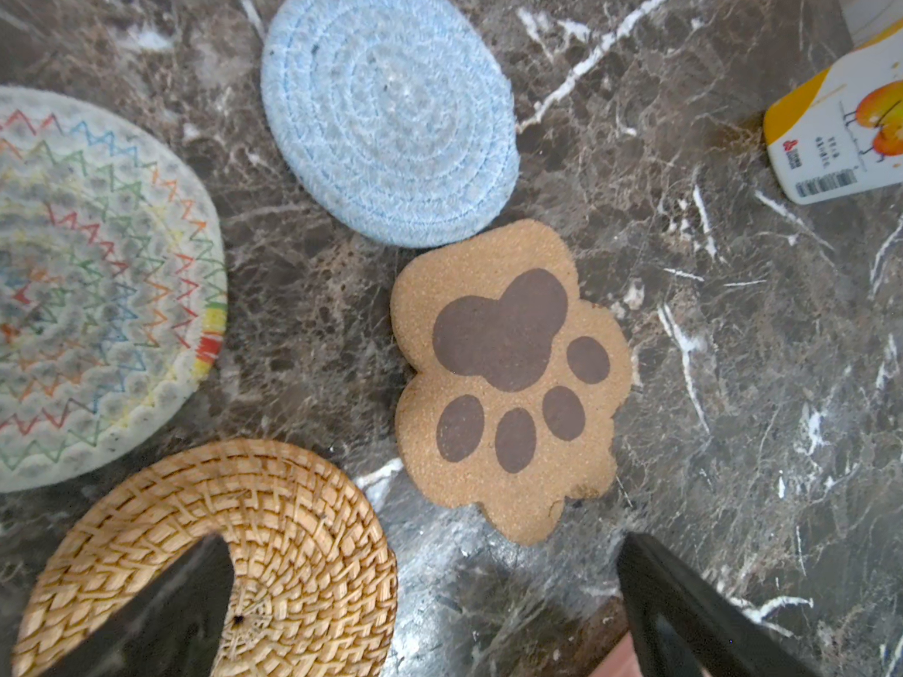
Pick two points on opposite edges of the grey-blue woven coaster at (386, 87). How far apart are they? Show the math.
Physical size ≈ 10.3 cm
Opposite edges: (266, 115), (513, 115)
Apparent size = 513 - 266 = 247 px
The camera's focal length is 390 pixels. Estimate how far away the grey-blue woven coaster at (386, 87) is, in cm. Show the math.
Depth = focal length × physical size / apparent size = 390 × 10.3 / 247 = 16.3 cm
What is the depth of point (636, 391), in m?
0.197
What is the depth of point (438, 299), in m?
0.156
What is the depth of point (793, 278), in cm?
25.1
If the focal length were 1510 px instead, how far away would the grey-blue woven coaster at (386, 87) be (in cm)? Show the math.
Depth = focal length × physical size / apparent size = 1510 × 10.3 / 247 = 63.0 cm
